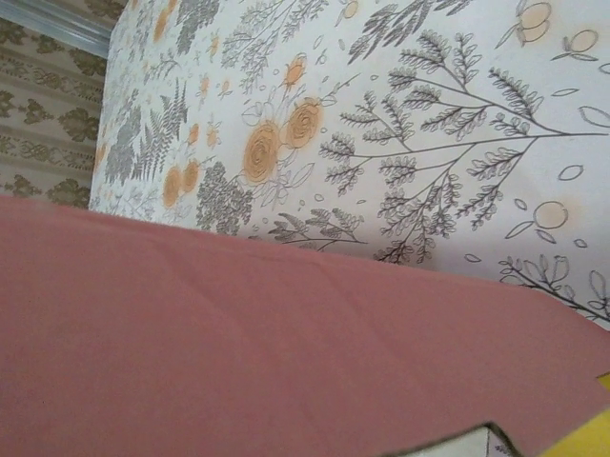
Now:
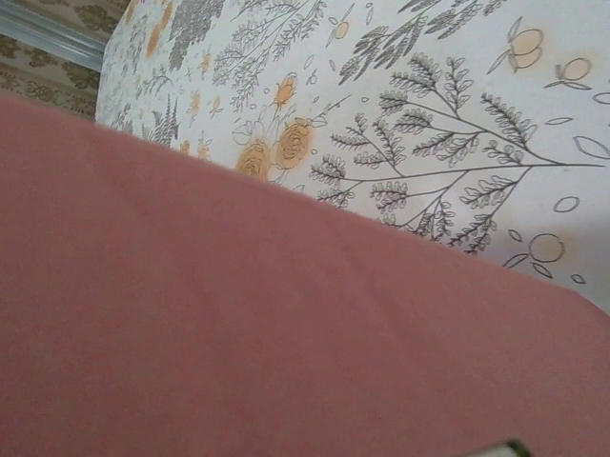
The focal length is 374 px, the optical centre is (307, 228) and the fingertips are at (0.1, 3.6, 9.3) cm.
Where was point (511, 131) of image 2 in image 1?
[518, 104]
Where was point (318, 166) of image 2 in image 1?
[328, 144]
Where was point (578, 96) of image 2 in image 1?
[584, 67]
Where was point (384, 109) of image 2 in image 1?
[393, 86]
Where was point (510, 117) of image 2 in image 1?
[517, 90]
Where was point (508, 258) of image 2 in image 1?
[513, 226]
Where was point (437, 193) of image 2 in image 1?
[444, 166]
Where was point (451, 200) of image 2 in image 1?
[458, 172]
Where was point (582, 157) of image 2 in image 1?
[587, 127]
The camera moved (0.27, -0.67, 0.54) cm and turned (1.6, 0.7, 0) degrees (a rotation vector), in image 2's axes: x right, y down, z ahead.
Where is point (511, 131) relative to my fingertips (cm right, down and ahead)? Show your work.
In image 1: (518, 104)
Lens distortion: small
With the camera's turn undone = (518, 104) rotated by (-1.6, -0.7, 0) degrees = (510, 116)
Disparity in y = 116 - 131 = -15 px
Pixels from centre = 116 - 228 = -112 px
Depth = (focal length * move down - pixels from centre * move ahead) / disparity = (374 * (-0.67) - (-112) * 0.54) / (-15) = (-250.58 - (-60.48)) / (-15) = -190.1 / (-15) = 12.7 cm
Right of the camera = (x - centre x) * depth / focal length = (511 - 307) * 12.7 / 374 = 6.9 cm
Down from the camera = (y - centre y) * depth / focal length = (131 - 228) * 12.7 / 374 = -3.3 cm
From the fingertips = (right, down, depth) - fingertips = (6.9, -3.3, 12.7) - (0.1, 3.6, 9.3) = (6.8, -6.9, 3.4) cm
Would closing now pinch that exact spot? no
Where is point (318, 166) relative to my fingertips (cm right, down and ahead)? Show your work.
In image 1: (328, 144)
Lens distortion: small
With the camera's turn undone = (328, 144) rotated by (-1.6, -0.7, 0) degrees = (323, 155)
Disparity in y = 155 - 166 = -11 px
Pixels from centre = 155 - 228 = -73 px
Depth = (focal length * move down - pixels from centre * move ahead) / disparity = (374 * (-0.67) - (-73) * 0.54) / (-11) = (-250.58 - (-39.42)) / (-11) = -211.16 / (-11) = 19.2 cm
Right of the camera = (x - centre x) * depth / focal length = (318 - 307) * 19.2 / 374 = 0.6 cm
Down from the camera = (y - centre y) * depth / focal length = (166 - 228) * 19.2 / 374 = -3.2 cm
From the fingertips = (right, down, depth) - fingertips = (0.6, -3.2, 19.2) - (0.1, 3.6, 9.3) = (0.5, -6.8, 9.9) cm
Would closing now pinch that exact spot? no
